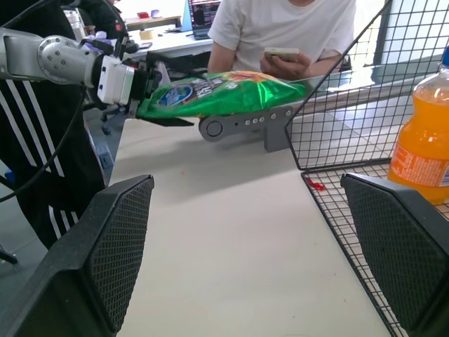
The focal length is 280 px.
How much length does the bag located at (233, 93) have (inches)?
9 in.
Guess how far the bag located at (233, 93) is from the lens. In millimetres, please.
362 mm.
